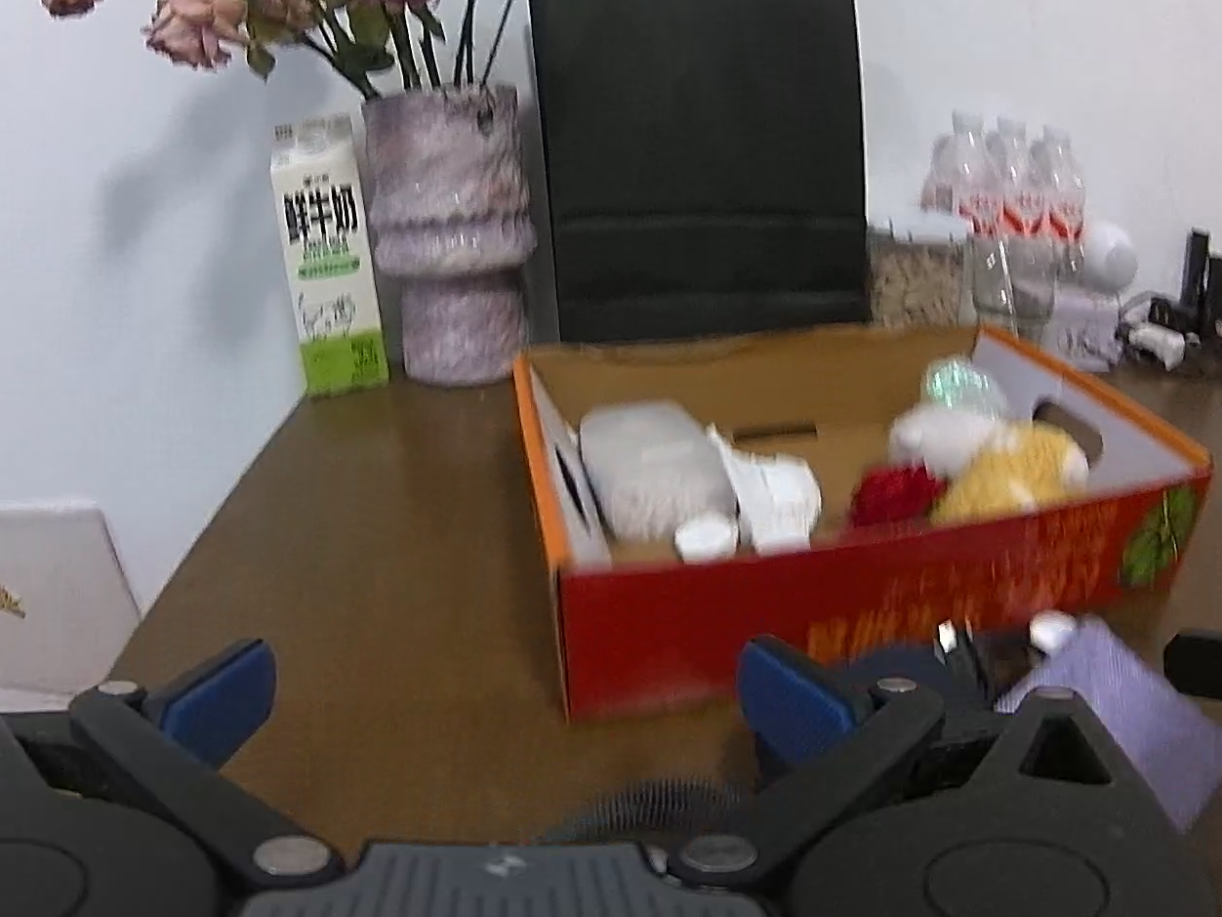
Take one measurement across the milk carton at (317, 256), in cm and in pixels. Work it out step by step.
True size ≈ 7.1 cm
Edges: (284, 261), (369, 249)
Size in pixels = √((369 - 284)² + (261 - 249)²) = 86 px
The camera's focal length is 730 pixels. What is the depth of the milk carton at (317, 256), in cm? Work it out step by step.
Depth = focal length · true size / size in pixels = 730 · 7.1 / 86 = 60.3 cm
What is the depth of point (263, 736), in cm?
26.6
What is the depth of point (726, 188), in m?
0.523
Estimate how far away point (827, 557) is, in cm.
22.4
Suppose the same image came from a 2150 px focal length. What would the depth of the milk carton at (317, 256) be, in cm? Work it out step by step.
Depth = focal length · true size / size in pixels = 2150 · 7.1 / 86 = 177.5 cm
